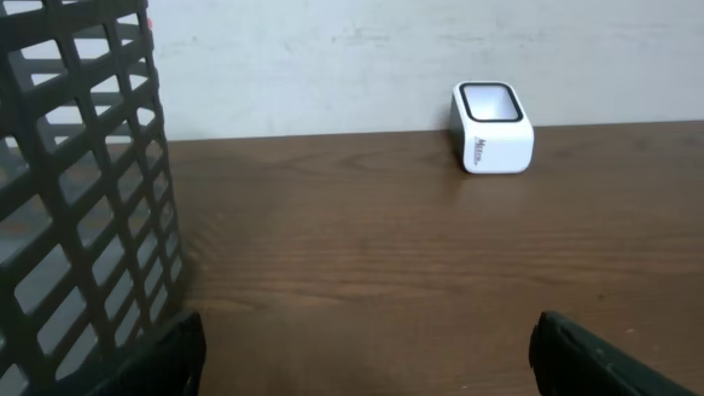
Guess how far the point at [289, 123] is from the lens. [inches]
23.6 in
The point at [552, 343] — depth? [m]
0.084 m
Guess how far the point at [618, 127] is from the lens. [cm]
63.1 cm
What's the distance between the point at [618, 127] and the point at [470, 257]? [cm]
45.9 cm
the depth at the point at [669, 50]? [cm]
59.0 cm
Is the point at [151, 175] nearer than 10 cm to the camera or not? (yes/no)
no
